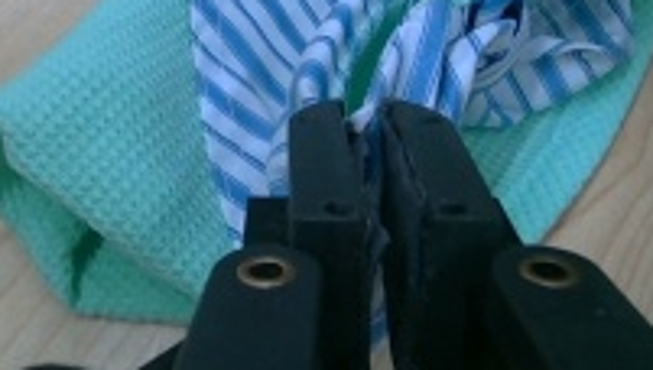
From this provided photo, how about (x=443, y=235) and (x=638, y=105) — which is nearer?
(x=443, y=235)

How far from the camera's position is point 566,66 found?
0.554ft

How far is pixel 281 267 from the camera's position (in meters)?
0.074

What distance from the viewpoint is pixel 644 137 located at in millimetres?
170

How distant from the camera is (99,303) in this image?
15.4cm

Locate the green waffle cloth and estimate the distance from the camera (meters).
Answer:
(131,53), 0.151 meters

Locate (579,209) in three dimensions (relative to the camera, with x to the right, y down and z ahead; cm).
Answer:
(5.7, 0.5, 16.4)

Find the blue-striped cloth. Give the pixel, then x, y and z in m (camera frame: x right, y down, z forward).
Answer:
(446,30), at (0.023, -0.030, 0.136)

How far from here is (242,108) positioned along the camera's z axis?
0.506ft

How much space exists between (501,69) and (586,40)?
0.024 meters

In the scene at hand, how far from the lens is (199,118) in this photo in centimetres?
15.4

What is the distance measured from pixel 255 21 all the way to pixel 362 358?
0.101 m

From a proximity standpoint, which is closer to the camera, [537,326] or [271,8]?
[537,326]

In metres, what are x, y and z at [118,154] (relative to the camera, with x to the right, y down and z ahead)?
(-0.043, -0.006, 0.144)

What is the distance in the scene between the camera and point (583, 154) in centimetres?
16.7

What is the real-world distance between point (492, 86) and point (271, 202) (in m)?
0.089

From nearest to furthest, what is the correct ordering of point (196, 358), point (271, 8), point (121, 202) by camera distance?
point (196, 358)
point (121, 202)
point (271, 8)

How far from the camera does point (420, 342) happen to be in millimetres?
81

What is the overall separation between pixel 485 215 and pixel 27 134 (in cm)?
9.7
